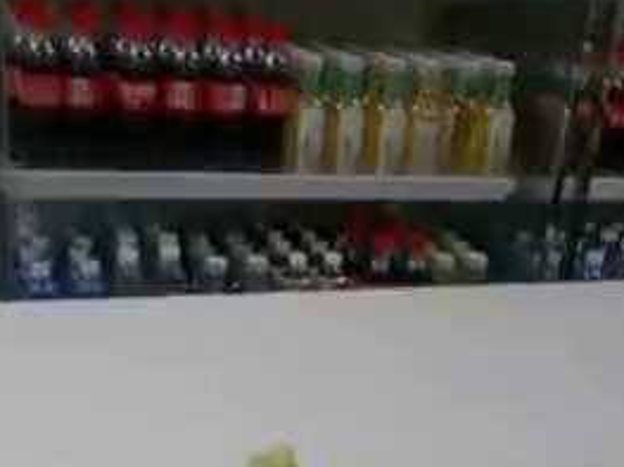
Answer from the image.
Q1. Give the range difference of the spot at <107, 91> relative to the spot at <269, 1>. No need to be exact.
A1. About -0.4 m.

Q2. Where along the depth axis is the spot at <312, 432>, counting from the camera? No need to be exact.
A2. About 0.4 m.

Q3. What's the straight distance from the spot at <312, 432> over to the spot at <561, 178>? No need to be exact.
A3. About 1.1 m.

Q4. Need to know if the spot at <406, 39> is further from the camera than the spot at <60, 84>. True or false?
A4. True.

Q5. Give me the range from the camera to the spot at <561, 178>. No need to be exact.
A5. About 1.4 m.

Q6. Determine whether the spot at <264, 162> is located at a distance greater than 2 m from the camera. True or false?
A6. False.

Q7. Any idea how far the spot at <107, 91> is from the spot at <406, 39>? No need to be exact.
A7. About 0.8 m.

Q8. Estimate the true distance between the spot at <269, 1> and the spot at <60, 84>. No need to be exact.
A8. About 0.6 m.

